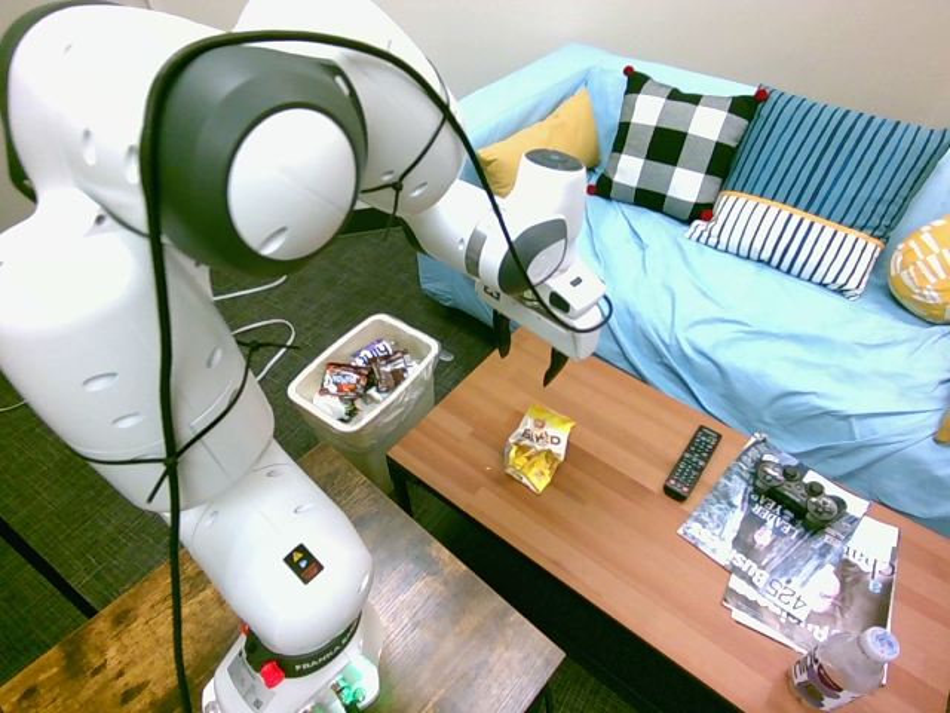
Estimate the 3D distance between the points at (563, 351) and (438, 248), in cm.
24.3
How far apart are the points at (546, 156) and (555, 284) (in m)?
0.155
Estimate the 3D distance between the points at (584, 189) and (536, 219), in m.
0.085
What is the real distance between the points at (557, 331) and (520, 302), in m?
0.069
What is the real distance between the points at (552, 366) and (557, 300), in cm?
13.7
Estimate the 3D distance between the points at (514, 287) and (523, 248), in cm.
4.7
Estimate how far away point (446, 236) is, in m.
0.646
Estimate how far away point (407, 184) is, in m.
0.419
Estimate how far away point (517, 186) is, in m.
0.636
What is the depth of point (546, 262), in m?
0.644
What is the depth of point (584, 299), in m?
0.718
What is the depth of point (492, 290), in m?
0.836
